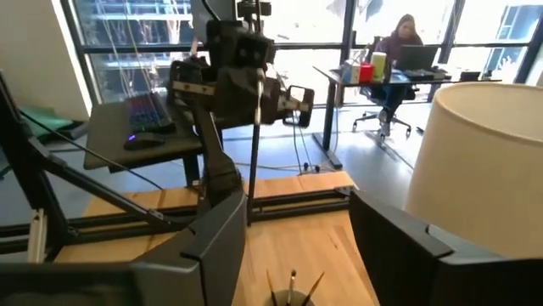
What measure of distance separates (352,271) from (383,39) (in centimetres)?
292.4

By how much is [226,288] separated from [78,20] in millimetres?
3884

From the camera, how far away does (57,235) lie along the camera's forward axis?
594 mm

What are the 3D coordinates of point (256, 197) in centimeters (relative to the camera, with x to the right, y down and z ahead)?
(-5.7, 12.5, 77.3)

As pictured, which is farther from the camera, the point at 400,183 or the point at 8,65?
the point at 8,65

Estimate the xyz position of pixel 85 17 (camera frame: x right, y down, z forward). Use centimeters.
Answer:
(-209.4, -147.8, 295.8)

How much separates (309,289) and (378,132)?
3.023m

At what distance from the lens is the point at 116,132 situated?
38.72 inches

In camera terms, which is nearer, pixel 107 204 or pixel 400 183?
pixel 107 204

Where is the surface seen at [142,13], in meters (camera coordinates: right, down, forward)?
(-1.530, -1.584, 3.081)

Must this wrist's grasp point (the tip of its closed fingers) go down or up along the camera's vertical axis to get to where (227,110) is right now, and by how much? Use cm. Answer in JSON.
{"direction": "up", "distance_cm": 6.7}

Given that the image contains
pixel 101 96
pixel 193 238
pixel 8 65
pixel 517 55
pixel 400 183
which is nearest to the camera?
pixel 193 238

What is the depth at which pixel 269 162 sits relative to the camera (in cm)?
262.6

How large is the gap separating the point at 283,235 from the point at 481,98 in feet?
1.613

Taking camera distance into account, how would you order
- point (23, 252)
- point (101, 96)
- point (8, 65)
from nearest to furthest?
point (23, 252) → point (8, 65) → point (101, 96)

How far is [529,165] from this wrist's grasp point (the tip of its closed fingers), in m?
0.187

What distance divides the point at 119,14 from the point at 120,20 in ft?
0.226

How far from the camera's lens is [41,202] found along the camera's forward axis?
552 millimetres

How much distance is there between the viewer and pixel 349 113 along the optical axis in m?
3.673

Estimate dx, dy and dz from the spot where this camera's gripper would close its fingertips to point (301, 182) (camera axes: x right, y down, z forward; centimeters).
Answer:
(6.6, 7.2, 74.6)

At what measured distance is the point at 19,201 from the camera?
2.015m

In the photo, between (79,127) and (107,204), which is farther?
(79,127)

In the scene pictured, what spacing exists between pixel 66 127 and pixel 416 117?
4.289m

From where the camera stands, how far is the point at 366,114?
357.2 centimetres

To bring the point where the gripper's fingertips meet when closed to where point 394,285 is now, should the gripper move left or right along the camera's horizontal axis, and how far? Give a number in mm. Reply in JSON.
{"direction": "right", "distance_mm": 21}

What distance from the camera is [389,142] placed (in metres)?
3.076

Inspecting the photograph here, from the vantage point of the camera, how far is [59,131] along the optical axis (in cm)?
299.5
